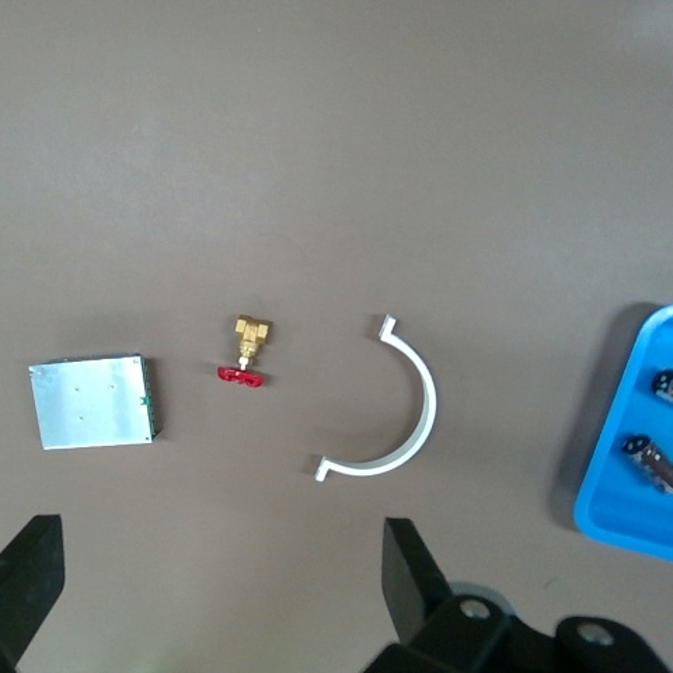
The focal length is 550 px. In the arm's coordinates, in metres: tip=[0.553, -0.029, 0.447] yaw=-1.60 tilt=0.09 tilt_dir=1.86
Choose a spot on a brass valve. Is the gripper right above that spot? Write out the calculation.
Brass valve: at (250, 330)
Spot straight below the gripper: (284, 350)
Gap right in the picture ≈ -0.036 m
Gap up in the picture ≈ 0.026 m
Picture right, in the arm's axes = (cos(yaw), sin(yaw)) = (cos(-1.60), sin(-1.60)) = (-0.029, -1.000)
Picture up, in the arm's axes = (-sin(yaw), cos(yaw)) = (1.000, -0.029)
Move = gap right * picture right + gap up * picture up = -0.036 * (-0.029, -1.000) + 0.026 * (1.000, -0.029) = (0.027, 0.035) m
New position = tip + move = (0.553, -0.029) + (0.027, 0.035) = (0.580, 0.006) m
Distance to move = sqrt(0.027^2 + 0.035^2) = 0.044 m
Lined up (within 0.02 m)? 0.044 >= 0.02, so no
